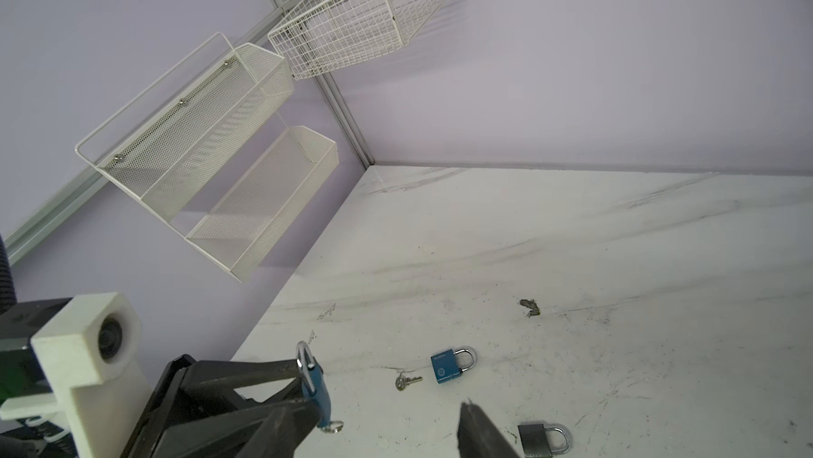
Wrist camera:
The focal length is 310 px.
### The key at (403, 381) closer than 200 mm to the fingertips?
No

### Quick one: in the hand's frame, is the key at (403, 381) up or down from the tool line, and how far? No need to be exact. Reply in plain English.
The gripper should go 296 mm down.

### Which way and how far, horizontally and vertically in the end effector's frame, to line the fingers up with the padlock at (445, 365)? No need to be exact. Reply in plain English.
Shift 110 mm right and 254 mm down.

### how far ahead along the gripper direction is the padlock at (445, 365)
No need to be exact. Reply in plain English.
258 mm ahead.

